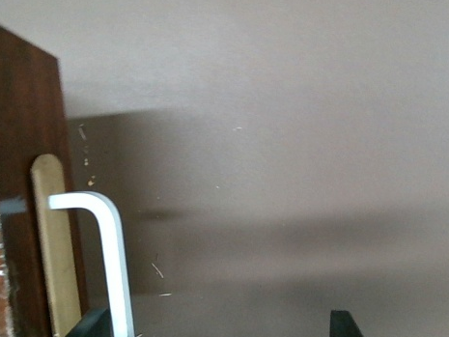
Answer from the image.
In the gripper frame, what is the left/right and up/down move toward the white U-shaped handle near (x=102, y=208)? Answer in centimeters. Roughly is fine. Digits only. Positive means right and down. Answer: (-5, -5)
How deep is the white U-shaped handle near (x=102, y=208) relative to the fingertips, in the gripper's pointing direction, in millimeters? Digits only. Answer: 10
